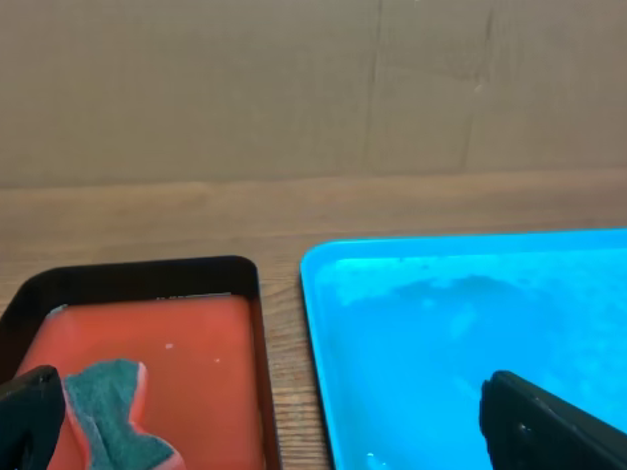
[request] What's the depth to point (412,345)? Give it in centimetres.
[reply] Around 33.3cm.
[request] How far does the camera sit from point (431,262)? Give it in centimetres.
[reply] Around 43.4cm.
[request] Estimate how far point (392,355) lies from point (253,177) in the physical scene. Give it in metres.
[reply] Around 0.368m.
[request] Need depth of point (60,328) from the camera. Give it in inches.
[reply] Around 12.8in.
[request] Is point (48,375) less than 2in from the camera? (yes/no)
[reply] No.
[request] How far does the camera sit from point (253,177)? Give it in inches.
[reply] Around 24.2in.
